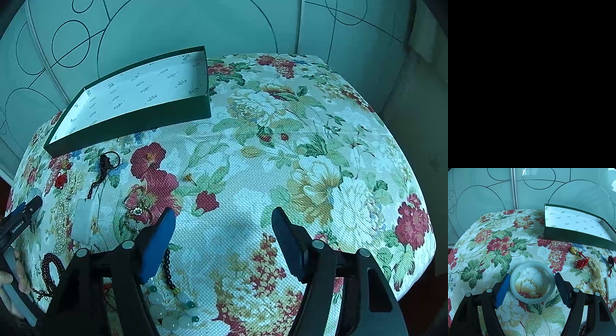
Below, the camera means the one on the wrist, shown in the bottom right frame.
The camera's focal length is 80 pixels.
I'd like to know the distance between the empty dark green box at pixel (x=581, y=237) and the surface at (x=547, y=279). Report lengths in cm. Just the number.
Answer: 12.7
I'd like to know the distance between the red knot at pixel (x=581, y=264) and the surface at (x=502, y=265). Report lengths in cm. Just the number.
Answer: 15.1
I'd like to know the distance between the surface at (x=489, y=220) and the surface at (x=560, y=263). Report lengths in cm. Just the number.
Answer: 31.4
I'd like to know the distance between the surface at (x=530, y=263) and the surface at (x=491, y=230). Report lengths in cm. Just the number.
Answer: 18.2
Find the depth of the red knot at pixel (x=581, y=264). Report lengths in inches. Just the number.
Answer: 5.0
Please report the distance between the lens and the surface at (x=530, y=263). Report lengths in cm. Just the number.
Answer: 14.0
